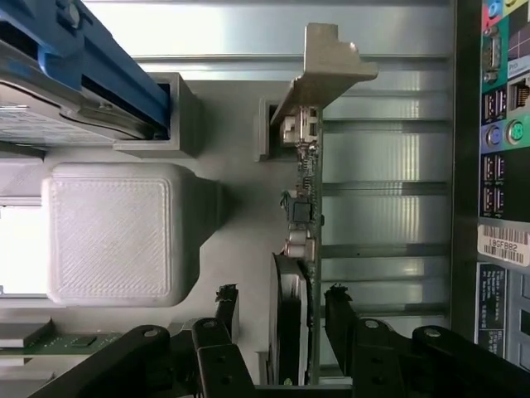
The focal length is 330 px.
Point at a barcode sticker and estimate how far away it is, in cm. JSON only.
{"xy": [507, 245], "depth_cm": 17.0}
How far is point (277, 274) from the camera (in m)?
0.136
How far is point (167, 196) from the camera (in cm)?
6.1
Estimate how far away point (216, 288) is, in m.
0.205
